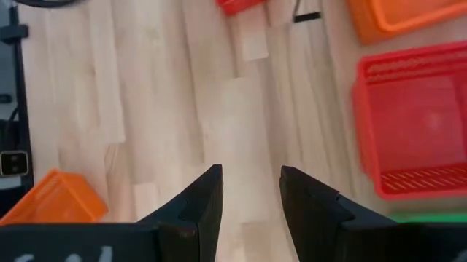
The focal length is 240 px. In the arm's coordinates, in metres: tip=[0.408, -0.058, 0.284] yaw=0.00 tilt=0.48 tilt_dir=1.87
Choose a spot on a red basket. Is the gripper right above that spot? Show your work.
Red basket: at (411, 86)
Where the gripper would land: (263, 159)
Error right in the image ≈ 0.157 m
Error up in the image ≈ 0.080 m
Image right, in the arm's axes = (cos(yaw), sin(yaw)) = (cos(0.00), sin(0.00)) = (1.000, 0.000)
Image up, in the arm's axes = (-sin(yaw), cos(yaw)) = (0.000, 1.000)
Move = error right × image right + error up × image up = 0.157 × (1.000, 0.000) + 0.080 × (0.000, 1.000) = (0.157, 0.080) m
New position = tip + move = (0.408, -0.058) + (0.157, 0.080) = (0.565, 0.022) m
Distance to move = √(0.157² + 0.080²) = 0.176 m
Lined up (within 0.02 m)? 0.176 ≥ 0.02, so no
